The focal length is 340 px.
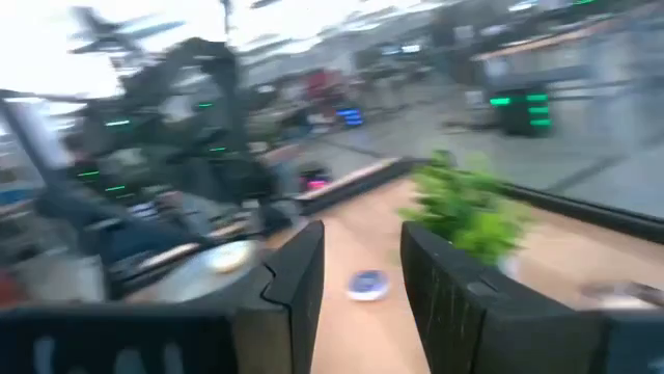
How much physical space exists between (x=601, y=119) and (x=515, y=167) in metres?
0.841

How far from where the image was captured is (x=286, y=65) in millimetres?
3801

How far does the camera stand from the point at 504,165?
112.15 inches

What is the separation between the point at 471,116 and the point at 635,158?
1.485 meters

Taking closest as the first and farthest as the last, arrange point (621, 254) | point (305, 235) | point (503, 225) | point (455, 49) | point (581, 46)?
point (305, 235) < point (503, 225) < point (621, 254) < point (581, 46) < point (455, 49)

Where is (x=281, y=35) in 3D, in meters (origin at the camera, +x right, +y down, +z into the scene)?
(-0.555, -1.668, 3.735)

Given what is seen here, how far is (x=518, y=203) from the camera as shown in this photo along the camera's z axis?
51.4 cm

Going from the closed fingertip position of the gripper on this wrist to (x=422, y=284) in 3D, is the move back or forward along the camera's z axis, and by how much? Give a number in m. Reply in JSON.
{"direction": "back", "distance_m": 0.023}

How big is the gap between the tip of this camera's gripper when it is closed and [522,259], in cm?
35.9

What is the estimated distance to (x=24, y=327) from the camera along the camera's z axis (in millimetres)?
34

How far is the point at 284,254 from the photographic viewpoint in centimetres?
8.1

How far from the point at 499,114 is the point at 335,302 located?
3.412m

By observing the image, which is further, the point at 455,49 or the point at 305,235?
the point at 455,49

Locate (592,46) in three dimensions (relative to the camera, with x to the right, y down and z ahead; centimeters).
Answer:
(217.6, -116.4, 278.2)

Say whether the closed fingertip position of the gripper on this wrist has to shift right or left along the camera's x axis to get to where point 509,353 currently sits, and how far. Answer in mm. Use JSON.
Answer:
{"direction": "right", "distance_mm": 18}

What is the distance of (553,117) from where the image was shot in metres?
3.019

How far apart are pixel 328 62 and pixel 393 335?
384.6 centimetres

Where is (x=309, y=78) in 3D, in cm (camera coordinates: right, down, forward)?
(-25.2, -123.5, 387.0)

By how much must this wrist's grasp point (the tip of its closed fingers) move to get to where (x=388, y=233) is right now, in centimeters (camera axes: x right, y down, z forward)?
(8.4, 6.0, 45.3)

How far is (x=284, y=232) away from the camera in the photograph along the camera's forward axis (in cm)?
72.3

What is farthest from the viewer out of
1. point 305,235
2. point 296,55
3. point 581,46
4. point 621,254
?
point 296,55

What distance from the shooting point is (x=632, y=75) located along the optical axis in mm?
2646

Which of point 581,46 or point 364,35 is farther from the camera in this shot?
point 364,35

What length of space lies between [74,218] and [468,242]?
0.717m

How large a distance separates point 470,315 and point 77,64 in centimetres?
388.1

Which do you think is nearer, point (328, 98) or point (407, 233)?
point (407, 233)

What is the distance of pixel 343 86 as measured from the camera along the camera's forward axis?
3.929 m
